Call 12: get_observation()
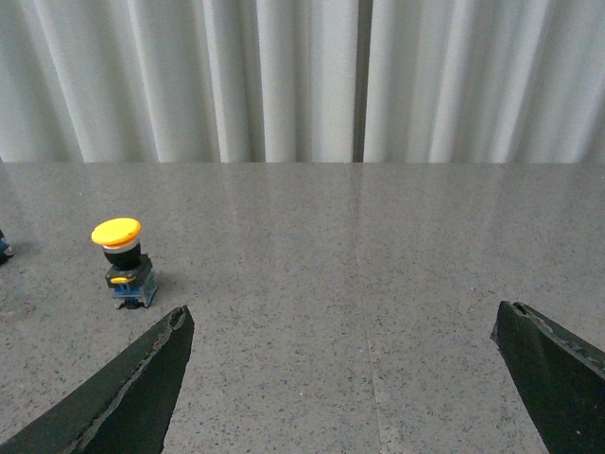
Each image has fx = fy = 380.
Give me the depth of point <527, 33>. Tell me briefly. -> Estimated at 56.7 centimeters.
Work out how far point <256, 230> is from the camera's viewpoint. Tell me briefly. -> Approximately 46.4 centimeters.
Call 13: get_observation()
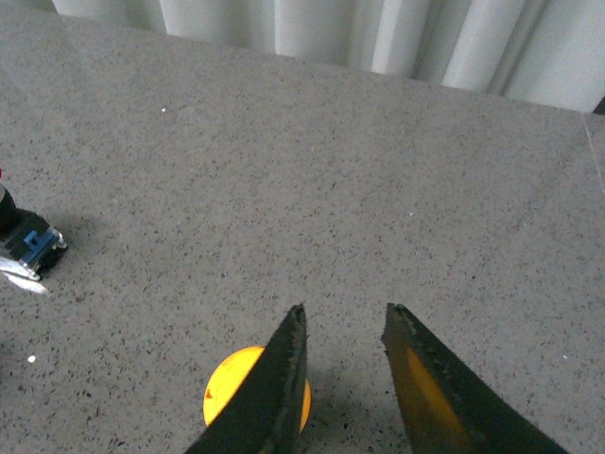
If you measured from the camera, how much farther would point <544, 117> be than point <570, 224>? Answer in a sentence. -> Point <544, 117> sits 8.0 centimeters further back.
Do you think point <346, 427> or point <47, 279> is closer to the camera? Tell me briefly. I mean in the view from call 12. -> Point <346, 427>, by the look of it.
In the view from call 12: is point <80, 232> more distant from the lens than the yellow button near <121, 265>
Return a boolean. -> true
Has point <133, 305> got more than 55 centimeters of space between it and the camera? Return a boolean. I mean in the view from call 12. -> false
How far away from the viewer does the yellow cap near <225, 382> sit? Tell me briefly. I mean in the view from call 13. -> Approximately 14.1 centimeters.
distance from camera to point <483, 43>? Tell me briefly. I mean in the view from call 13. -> Roughly 38.0 centimeters from the viewpoint.
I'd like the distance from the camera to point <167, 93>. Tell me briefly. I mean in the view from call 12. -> Close to 64.3 centimeters.
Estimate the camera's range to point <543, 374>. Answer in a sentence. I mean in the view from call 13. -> It's about 22.0 centimeters away.
